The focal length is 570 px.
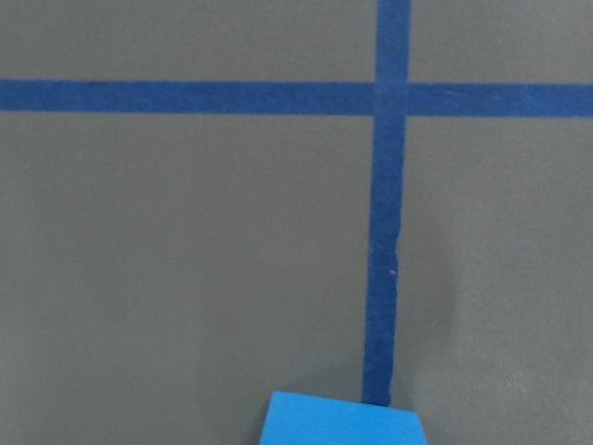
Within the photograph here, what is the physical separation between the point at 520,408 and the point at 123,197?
0.507 ft

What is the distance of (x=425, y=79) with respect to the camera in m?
0.186

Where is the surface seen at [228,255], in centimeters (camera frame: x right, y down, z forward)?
(-2.3, 1.2, 19.5)

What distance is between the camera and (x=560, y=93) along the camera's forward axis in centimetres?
18.4

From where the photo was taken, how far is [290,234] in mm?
193

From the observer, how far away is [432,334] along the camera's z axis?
0.194 m

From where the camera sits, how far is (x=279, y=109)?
0.189m

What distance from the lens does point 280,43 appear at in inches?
7.37

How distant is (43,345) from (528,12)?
0.199 meters

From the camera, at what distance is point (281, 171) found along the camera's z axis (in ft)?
0.628

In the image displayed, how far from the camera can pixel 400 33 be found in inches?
7.27

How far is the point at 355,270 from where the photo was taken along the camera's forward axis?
0.193 meters

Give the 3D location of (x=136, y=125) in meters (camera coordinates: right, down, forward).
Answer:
(-0.054, -0.033, 0.193)

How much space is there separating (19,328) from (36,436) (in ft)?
0.137

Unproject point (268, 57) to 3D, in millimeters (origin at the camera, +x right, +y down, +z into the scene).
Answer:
(-9, -54, 188)

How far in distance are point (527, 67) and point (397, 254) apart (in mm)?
72

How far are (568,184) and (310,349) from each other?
0.331ft

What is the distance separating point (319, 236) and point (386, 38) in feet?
0.220
